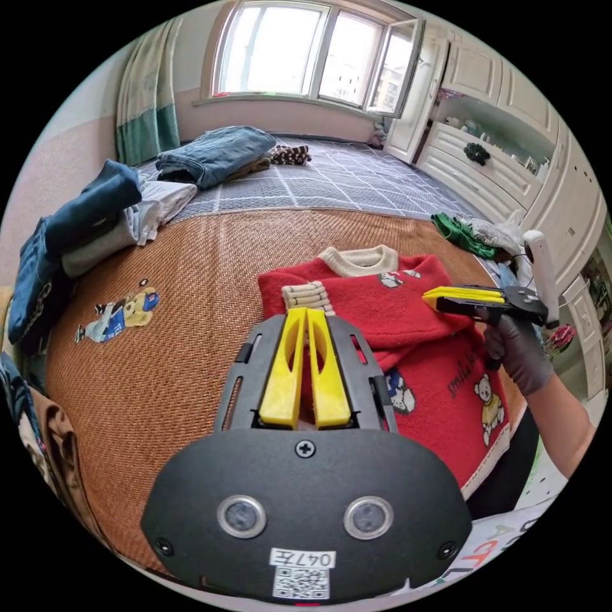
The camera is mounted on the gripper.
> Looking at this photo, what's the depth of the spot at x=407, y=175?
~1254 mm
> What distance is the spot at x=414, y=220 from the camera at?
~647 mm
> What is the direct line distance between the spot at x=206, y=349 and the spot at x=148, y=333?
~116 mm
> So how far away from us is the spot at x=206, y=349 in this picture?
~235 mm
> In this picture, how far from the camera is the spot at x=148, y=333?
~225 mm
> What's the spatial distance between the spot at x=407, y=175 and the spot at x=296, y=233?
~1675 mm
